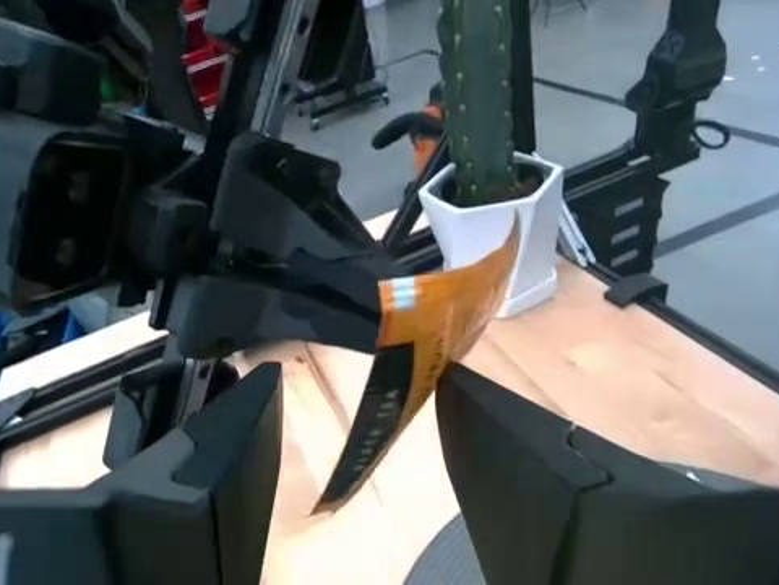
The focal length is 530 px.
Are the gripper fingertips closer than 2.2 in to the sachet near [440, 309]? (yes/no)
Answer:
Yes
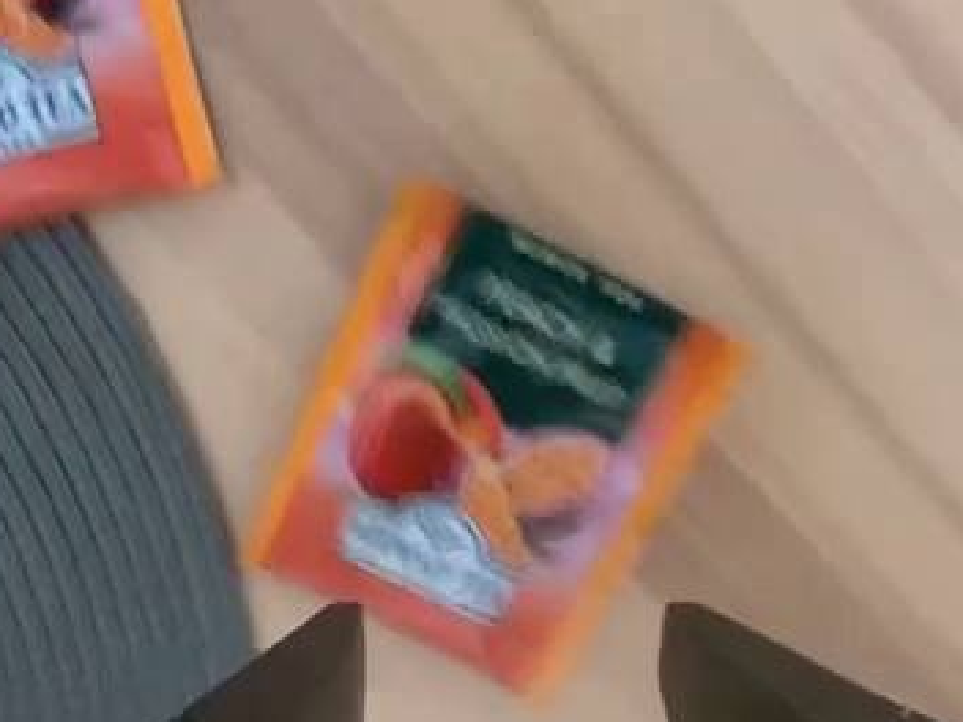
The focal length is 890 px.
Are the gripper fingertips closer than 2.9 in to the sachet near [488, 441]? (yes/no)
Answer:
Yes
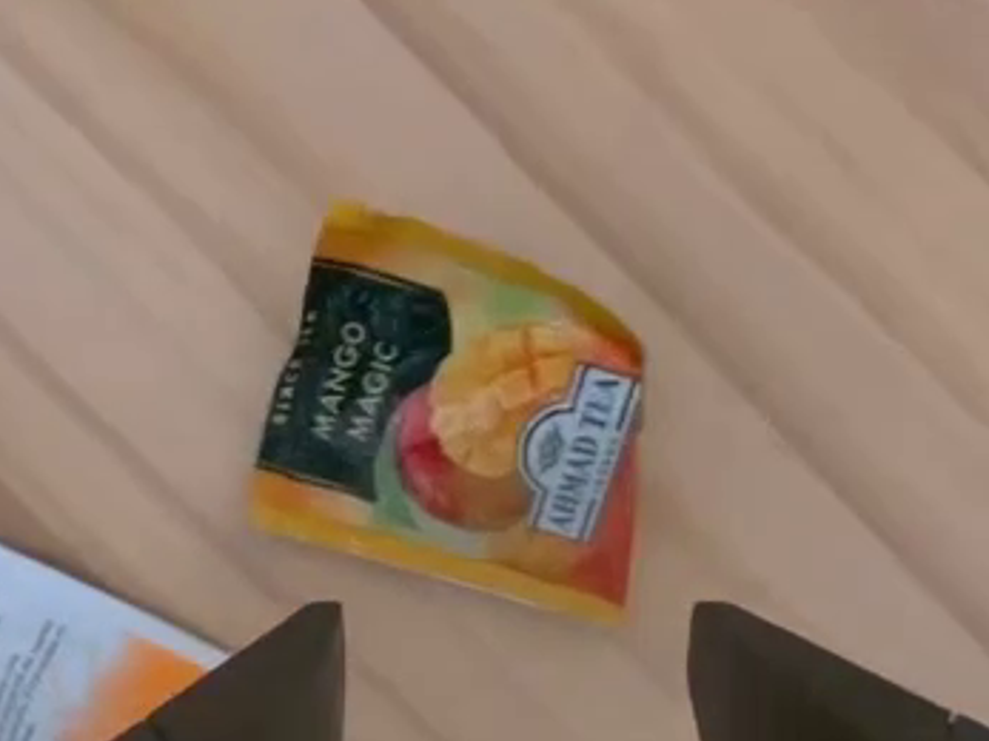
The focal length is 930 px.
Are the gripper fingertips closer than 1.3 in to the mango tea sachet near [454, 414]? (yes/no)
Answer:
No
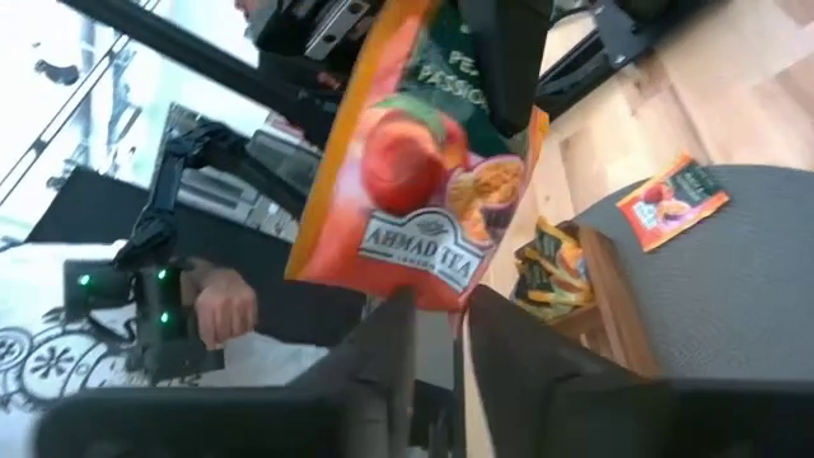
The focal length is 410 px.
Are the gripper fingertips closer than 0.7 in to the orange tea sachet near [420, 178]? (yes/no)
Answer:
No
